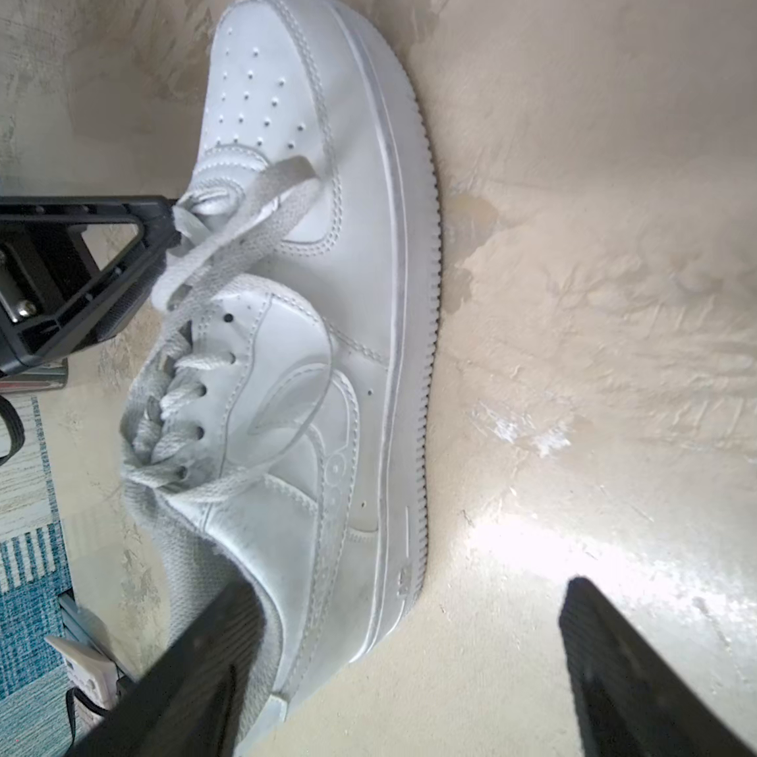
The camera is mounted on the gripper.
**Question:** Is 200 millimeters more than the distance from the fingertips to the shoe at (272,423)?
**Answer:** Yes

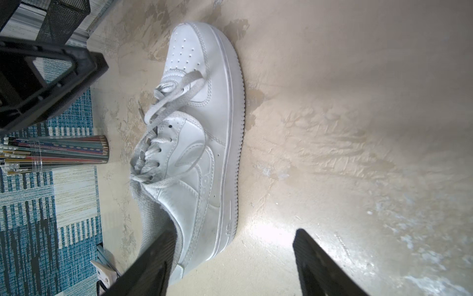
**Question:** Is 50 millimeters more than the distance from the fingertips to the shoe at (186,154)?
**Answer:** No

